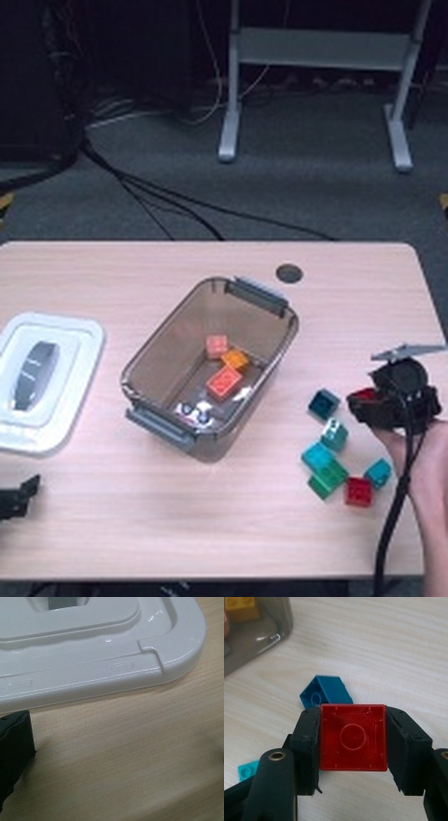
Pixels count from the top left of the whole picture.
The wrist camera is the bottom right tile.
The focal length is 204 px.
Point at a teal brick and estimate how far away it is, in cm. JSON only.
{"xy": [248, 770], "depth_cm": 15.8}
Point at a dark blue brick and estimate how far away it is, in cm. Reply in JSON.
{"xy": [326, 690], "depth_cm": 17.0}
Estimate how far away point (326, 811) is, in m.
0.165
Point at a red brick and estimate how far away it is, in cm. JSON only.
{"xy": [352, 737], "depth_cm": 9.3}
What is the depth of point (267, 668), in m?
0.215
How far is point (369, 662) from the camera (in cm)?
21.1
